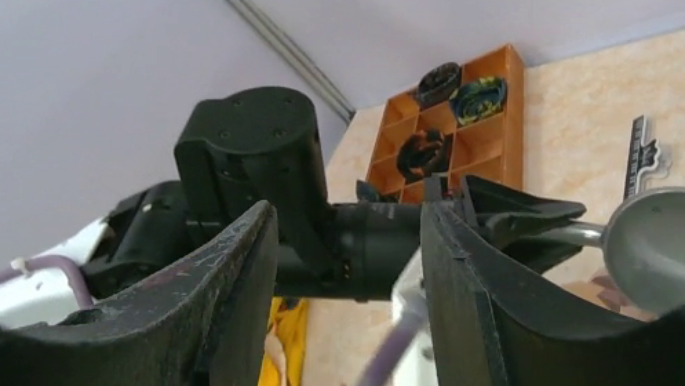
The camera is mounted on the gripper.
- Does the TCP fall short of the grey metal scoop at x=666, y=233 after 16 centimeters along its heading? Write 1 for yes and 0 for no.
= 0
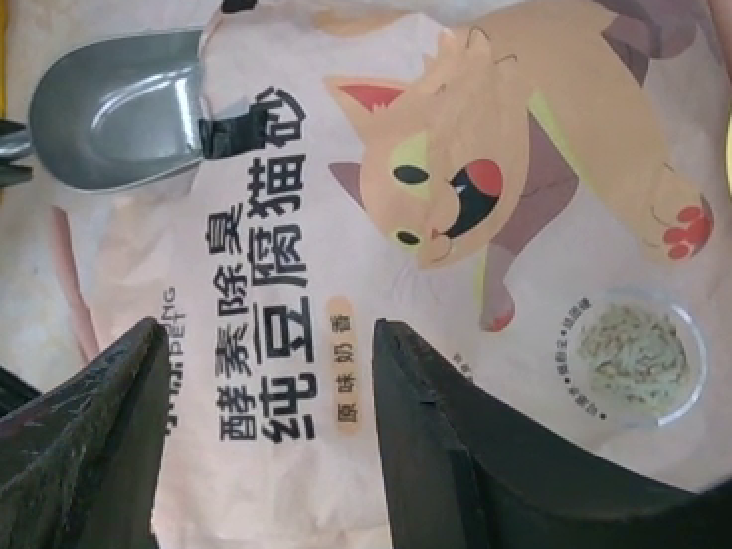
- Does the TCP fall short of the grey metal scoop at x=116, y=110 after 13 centimeters along its heading? Write 1 for yes and 0 for no.
= 1
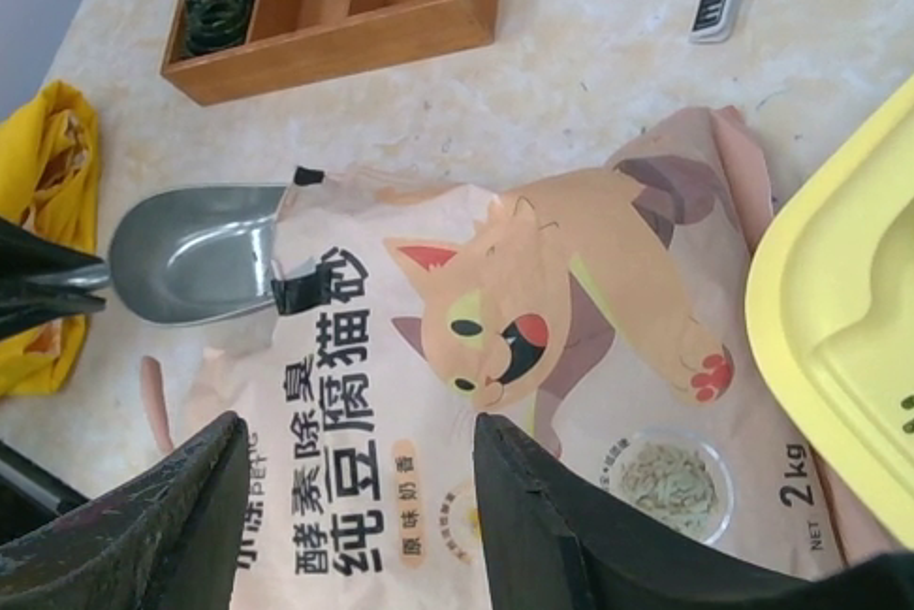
- Does the TCP fall short of the litter box at x=866, y=328 after 20 centimeters along its heading? Write 1 for yes and 0 for no.
= 0
